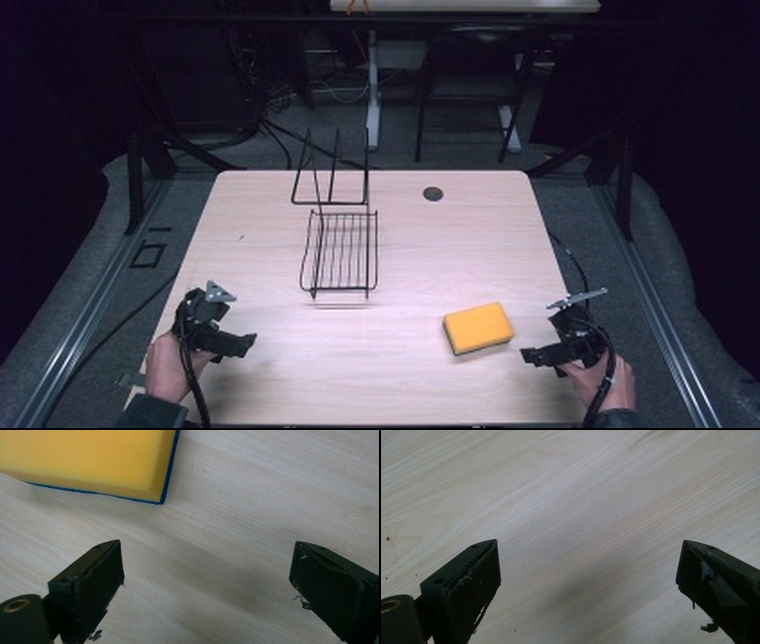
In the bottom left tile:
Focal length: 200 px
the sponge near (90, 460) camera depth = 4.2in.
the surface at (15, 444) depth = 4.5in.
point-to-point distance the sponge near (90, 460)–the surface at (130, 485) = 1.1in.
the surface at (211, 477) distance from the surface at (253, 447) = 1.4in.
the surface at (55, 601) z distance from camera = 2.3in.
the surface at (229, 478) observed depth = 5.3in.
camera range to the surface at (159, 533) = 5.3in.
